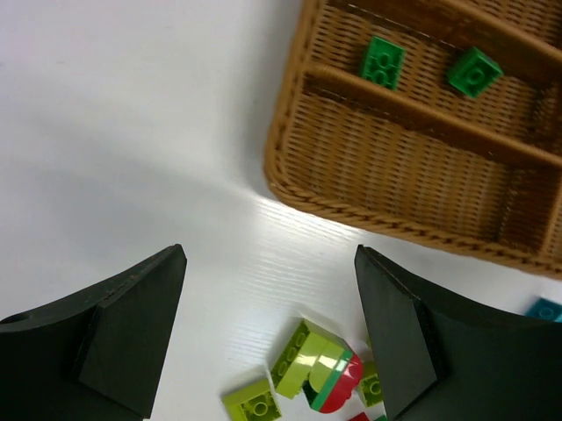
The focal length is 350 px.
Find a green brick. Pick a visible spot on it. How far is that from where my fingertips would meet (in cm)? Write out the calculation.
Where the fingertips would meet: at (268, 253), depth ≈ 14.9 cm
Green brick: at (475, 72), depth ≈ 31.4 cm
Ahead = object depth - fingertip depth = 31.4 - 14.9 = 16.5 cm
Right of the fingertips ≈ 18.3 cm
Down from the fingertips ≈ -14.6 cm
Straight-line distance = sqrt(ahead^2 + right^2 + down^2) = sqrt(16.5^2 + 18.3^2 + (-14.6)^2) = 28.6 cm
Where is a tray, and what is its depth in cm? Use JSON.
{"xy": [424, 164], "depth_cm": 33.9}
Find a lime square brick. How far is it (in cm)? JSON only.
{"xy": [250, 403], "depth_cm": 31.8}
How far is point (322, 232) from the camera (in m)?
0.330
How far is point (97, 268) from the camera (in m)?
0.294
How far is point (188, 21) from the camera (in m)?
0.289
